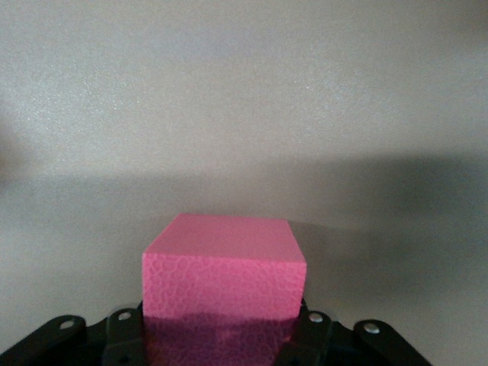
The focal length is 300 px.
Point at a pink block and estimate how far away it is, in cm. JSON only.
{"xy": [224, 276], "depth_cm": 10.9}
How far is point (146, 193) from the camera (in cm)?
16.0
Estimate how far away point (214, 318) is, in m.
0.11
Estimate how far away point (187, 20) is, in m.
0.15
